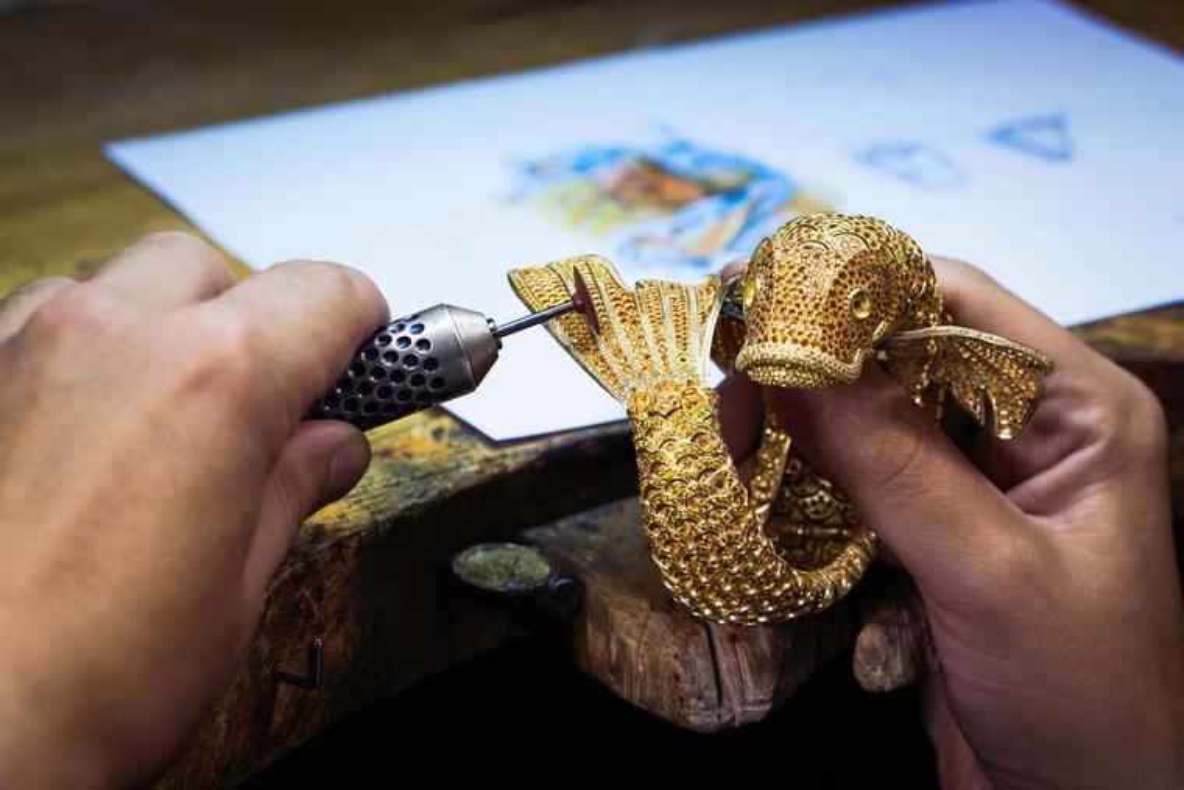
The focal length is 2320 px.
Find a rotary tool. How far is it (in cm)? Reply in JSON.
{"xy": [427, 362], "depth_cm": 47.3}
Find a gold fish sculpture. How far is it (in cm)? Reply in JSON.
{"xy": [776, 345], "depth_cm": 47.3}
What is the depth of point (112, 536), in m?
0.426
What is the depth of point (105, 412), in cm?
43.0
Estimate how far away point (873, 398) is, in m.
0.493
